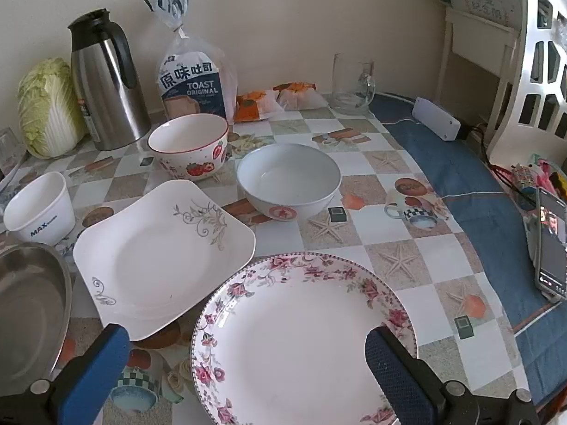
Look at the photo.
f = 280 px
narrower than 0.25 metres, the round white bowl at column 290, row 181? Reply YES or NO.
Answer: YES.
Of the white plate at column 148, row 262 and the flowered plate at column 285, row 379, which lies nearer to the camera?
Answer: It looks like the flowered plate is nearer.
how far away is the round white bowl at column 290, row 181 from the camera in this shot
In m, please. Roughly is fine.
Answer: Approximately 0.33 metres.
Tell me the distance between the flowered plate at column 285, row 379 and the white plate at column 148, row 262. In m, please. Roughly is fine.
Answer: Around 0.19 metres, point to point.
